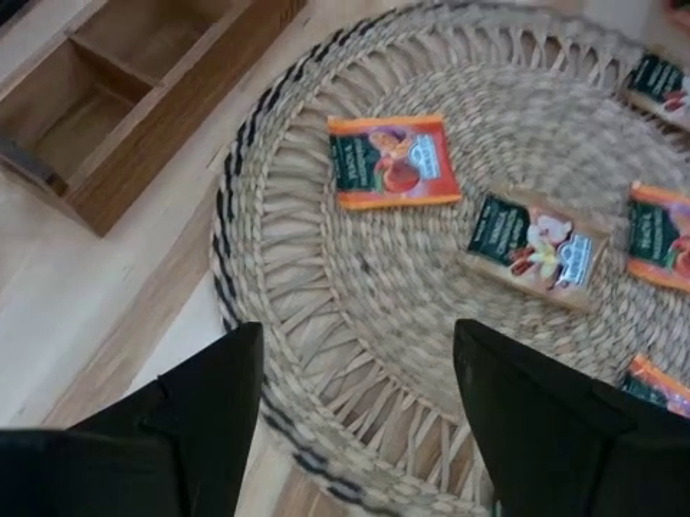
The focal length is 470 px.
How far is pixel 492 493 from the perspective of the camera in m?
0.24

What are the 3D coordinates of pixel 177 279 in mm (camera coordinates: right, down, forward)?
(-96, 12, 261)

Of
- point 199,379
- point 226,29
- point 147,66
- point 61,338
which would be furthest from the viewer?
point 147,66

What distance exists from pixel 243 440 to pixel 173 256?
0.20 meters

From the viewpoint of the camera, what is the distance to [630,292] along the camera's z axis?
11.14 inches

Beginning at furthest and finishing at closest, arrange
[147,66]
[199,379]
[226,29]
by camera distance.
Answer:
1. [147,66]
2. [226,29]
3. [199,379]

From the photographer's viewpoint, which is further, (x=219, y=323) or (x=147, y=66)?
(x=147, y=66)

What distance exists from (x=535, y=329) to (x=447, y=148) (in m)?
0.12

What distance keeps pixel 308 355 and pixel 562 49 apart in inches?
11.05

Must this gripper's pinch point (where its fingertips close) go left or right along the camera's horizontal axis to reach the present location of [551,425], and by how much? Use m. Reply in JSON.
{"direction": "right", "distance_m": 0.027}

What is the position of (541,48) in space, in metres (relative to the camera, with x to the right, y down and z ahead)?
(0.139, -0.150, 0.339)

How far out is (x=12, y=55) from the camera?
0.994 ft

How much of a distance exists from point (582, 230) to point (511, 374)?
23.7 cm

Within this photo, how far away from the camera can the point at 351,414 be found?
0.24m

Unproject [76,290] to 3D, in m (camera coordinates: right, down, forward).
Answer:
(-0.151, 0.018, 0.253)

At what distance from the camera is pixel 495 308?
0.887 feet

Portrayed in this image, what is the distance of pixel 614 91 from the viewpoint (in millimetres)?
331

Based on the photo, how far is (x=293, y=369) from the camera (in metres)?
0.25

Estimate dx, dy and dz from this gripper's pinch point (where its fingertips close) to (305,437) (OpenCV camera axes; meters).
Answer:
(-0.024, 0.072, 0.127)

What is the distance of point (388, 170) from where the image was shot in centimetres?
28.6

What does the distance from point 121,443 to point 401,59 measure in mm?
328

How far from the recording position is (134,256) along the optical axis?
0.26 m

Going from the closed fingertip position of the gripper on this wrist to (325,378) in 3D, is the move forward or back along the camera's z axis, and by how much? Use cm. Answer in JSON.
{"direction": "forward", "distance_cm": 13.8}

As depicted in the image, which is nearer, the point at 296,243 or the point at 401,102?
the point at 296,243

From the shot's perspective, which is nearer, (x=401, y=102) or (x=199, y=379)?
(x=199, y=379)

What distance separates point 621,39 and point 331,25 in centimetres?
21.1

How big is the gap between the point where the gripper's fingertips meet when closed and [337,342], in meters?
0.15
